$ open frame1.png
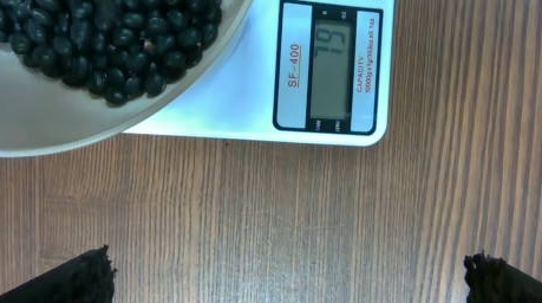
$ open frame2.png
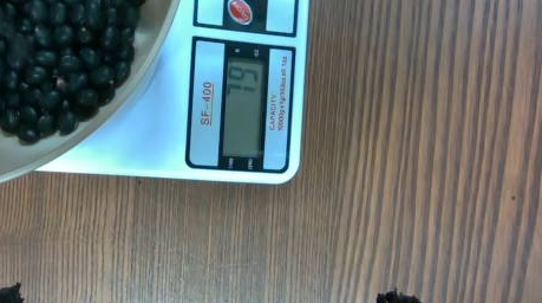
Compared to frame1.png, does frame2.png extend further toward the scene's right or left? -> right
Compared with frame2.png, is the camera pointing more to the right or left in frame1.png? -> left
